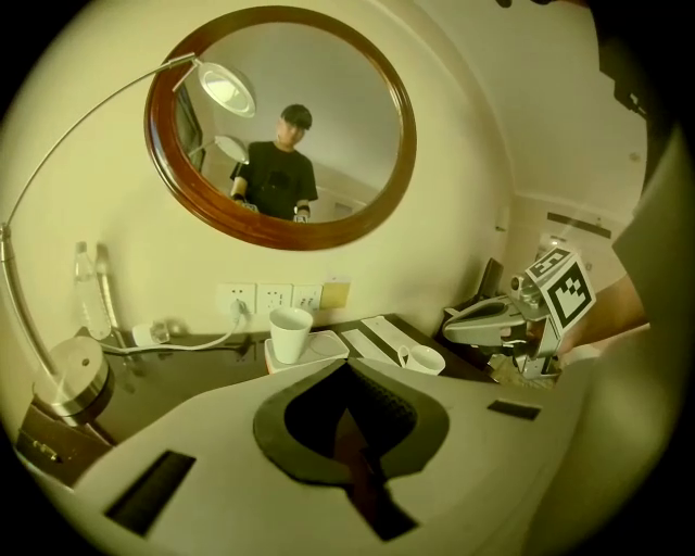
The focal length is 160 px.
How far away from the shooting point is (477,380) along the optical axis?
14.44 inches

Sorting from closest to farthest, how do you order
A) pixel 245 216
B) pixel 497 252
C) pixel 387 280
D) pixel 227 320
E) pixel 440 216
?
pixel 245 216 < pixel 227 320 < pixel 387 280 < pixel 440 216 < pixel 497 252

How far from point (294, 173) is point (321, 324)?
1.480ft

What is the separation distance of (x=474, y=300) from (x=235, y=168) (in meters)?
1.640

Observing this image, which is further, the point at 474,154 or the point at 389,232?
the point at 474,154

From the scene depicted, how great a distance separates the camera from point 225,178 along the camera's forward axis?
270mm

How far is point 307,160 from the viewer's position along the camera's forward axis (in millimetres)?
349

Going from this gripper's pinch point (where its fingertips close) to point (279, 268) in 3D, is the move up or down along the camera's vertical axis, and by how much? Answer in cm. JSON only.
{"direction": "up", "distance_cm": 6.7}

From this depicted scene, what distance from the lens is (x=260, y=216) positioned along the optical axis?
0.324 metres

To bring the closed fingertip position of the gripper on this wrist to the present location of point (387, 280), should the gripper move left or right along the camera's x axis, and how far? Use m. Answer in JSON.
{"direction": "right", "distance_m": 0.159}

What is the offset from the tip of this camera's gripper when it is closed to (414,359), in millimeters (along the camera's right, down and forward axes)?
(142, 135, 210)

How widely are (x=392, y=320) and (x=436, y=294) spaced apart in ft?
1.623

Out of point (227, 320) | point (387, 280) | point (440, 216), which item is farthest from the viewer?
point (440, 216)

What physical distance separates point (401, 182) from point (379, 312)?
1.701 ft

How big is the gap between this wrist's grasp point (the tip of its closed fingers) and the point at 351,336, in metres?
0.421

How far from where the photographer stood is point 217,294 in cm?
33.5

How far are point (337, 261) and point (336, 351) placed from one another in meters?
0.259

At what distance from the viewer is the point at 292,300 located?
449 mm

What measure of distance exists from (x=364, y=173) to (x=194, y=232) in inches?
18.51

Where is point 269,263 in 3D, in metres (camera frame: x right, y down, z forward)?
(-0.191, -0.027, 0.389)

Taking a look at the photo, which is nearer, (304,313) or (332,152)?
(304,313)

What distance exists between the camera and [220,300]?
0.342 meters

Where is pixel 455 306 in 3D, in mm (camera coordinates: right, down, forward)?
(957, 287, 1262)

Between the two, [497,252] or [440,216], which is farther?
[497,252]

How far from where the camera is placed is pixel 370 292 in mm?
621

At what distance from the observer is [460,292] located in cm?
127.4

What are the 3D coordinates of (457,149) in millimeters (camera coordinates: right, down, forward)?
(629, -704, 681)
